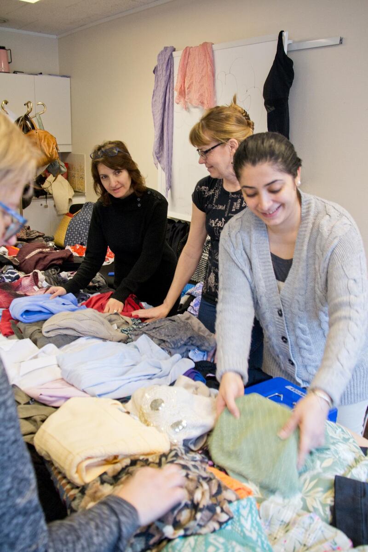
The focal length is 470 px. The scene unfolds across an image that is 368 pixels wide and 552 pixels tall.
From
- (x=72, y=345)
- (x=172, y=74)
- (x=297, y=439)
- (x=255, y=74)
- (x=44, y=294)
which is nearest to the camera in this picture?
(x=297, y=439)

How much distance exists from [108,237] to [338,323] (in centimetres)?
149

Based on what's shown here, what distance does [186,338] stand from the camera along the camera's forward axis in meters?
1.67

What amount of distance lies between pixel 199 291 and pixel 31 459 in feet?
7.73

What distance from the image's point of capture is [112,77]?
4977 millimetres

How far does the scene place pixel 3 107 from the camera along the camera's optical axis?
316cm

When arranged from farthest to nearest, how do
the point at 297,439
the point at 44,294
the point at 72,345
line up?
the point at 44,294, the point at 72,345, the point at 297,439

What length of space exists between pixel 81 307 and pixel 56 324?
395mm

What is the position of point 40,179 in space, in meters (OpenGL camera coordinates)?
(-1.63, 1.10, -5.31)

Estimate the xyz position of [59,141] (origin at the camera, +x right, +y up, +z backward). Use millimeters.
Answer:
(-1539, 1653, -5762)

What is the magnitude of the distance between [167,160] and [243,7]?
4.37 feet

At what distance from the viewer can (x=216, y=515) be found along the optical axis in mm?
872

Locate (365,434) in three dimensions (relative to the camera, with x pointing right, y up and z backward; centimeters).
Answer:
(104, -91, -268)

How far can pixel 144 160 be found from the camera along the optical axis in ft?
15.6

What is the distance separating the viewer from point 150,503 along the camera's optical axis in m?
0.78

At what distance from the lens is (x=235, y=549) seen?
0.82 metres

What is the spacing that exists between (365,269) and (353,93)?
6.69 ft

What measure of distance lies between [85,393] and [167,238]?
2876 mm

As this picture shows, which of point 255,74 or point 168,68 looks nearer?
point 255,74

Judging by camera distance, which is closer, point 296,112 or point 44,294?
point 44,294

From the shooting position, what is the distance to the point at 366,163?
2.82 metres

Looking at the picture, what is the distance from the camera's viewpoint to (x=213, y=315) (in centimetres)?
204

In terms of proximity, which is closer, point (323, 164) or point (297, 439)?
point (297, 439)
